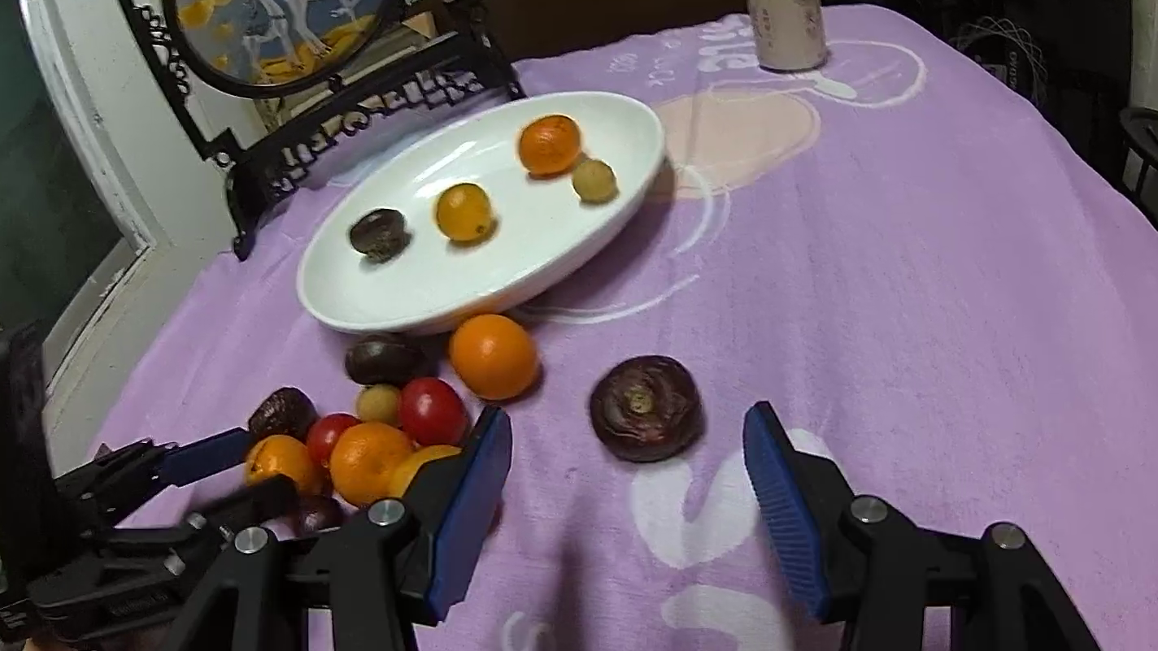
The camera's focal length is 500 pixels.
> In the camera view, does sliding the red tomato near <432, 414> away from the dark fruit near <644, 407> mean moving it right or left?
left
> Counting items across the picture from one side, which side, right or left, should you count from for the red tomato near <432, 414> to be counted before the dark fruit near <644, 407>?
left
